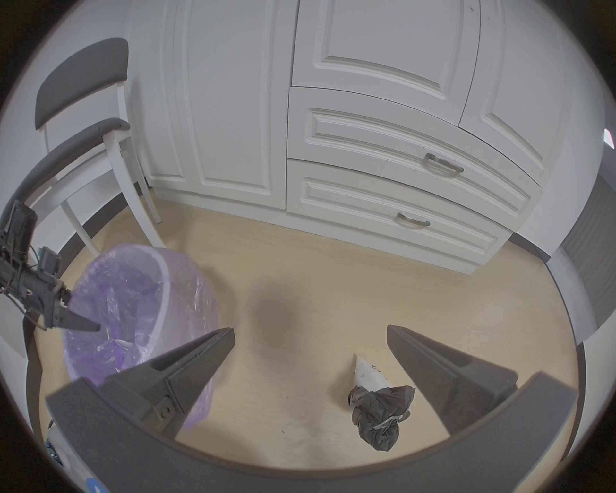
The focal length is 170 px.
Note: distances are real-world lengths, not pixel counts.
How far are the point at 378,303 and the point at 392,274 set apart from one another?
0.416 feet

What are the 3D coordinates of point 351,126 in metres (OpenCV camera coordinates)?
(0.100, -0.277, 0.324)

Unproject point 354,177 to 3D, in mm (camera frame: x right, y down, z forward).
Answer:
(126, -184, 414)

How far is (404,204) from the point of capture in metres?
0.42

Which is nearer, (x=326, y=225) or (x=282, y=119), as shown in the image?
(x=282, y=119)

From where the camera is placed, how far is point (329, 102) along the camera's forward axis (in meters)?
0.30

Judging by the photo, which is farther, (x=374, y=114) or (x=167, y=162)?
(x=167, y=162)

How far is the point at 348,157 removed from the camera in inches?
14.86

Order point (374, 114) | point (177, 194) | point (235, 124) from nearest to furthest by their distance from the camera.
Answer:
point (374, 114)
point (235, 124)
point (177, 194)

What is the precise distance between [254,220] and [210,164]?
0.870 feet

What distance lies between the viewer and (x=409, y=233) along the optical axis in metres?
0.48

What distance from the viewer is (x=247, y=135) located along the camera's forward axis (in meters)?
0.40

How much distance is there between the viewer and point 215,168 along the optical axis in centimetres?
50.0

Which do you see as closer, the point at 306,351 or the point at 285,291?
the point at 306,351

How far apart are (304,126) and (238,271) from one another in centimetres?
43.1

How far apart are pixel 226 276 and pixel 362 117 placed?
54.0 centimetres

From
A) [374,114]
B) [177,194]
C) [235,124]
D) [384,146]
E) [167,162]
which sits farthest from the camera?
[177,194]

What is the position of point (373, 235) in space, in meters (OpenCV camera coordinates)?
(0.223, -0.040, 0.535)

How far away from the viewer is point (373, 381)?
0.25 m

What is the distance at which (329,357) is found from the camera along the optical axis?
33.0 cm

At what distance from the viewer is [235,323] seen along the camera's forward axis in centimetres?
36.5

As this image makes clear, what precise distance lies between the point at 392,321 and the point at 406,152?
428 mm

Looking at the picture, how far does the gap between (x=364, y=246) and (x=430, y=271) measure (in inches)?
10.71
